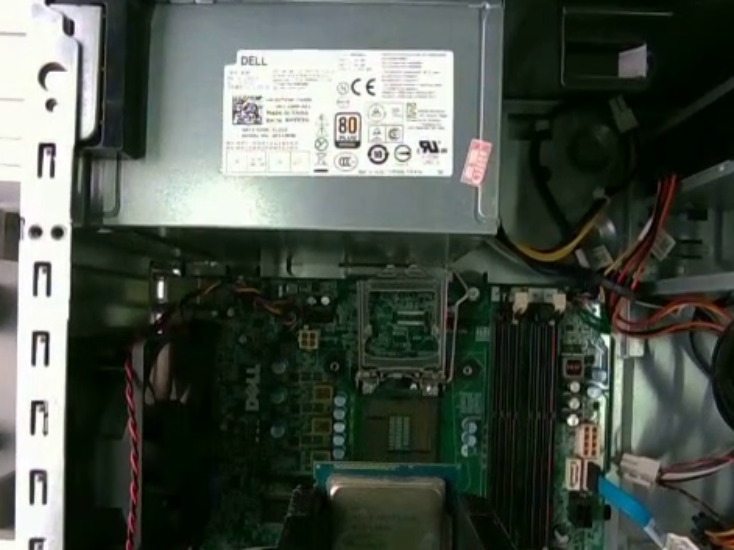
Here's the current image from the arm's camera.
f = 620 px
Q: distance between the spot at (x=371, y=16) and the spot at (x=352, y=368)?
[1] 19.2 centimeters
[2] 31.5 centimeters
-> 1
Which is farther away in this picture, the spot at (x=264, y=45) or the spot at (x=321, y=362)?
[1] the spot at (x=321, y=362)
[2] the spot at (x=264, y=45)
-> 1
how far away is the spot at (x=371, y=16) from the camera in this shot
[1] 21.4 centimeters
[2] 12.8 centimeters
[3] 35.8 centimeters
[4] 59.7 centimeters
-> 1
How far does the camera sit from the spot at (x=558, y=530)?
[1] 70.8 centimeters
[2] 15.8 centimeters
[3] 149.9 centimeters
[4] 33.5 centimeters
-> 4
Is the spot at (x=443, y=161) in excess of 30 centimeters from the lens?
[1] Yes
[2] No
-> 2
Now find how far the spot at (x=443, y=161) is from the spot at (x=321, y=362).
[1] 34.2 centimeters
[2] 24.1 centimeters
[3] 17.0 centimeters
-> 3
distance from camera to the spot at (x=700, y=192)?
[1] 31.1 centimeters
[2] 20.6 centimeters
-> 1
